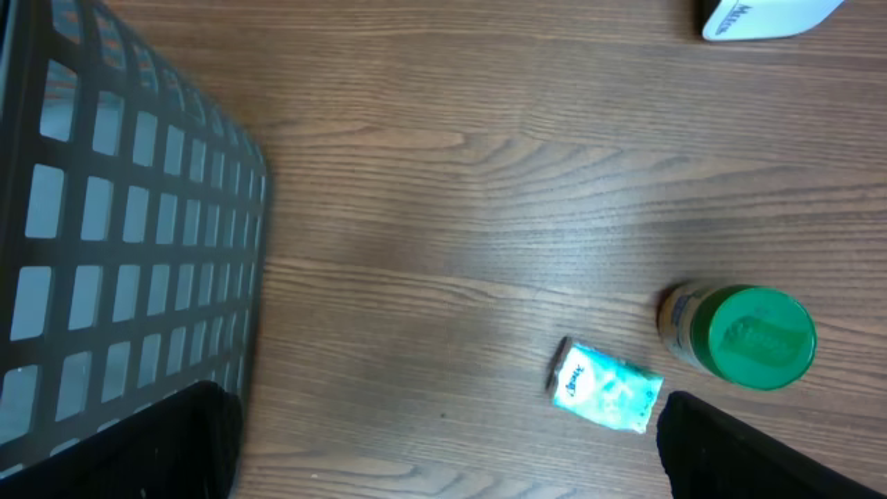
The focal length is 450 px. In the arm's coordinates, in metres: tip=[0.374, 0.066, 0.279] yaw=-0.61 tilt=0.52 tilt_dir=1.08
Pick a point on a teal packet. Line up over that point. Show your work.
Teal packet: at (602, 388)
Spot straight below the gripper: (466, 310)
Offset right in the picture ≈ 0.105 m
Offset up in the picture ≈ -0.056 m
Picture right, in the arm's axes = (cos(yaw), sin(yaw)) = (cos(-0.61), sin(-0.61)) = (0.820, -0.573)
Picture up, in the arm's axes = (-sin(yaw), cos(yaw)) = (0.573, 0.820)
Move = offset right · picture right + offset up · picture up = 0.105 · (0.820, -0.573) + (-0.056) · (0.573, 0.820) = (0.054, -0.106) m
Target = tip + move = (0.374, 0.066) + (0.054, -0.106) = (0.428, -0.040) m
Length of the move = √(0.054² + (-0.106)²) = 0.119 m
Lined up before the move (within 0.02 m)? 0.119 ≥ 0.02, so no
